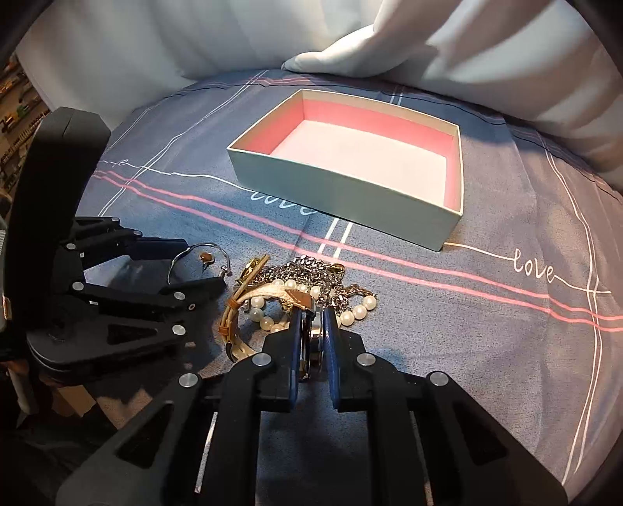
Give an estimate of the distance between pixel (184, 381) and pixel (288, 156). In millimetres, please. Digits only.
245
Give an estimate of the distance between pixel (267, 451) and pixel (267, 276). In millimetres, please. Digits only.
124
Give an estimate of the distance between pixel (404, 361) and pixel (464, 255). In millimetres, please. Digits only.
104
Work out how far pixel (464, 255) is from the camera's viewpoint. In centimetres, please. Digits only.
17.2
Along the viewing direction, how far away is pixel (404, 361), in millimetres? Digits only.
133
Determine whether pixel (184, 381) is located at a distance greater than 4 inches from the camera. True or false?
False
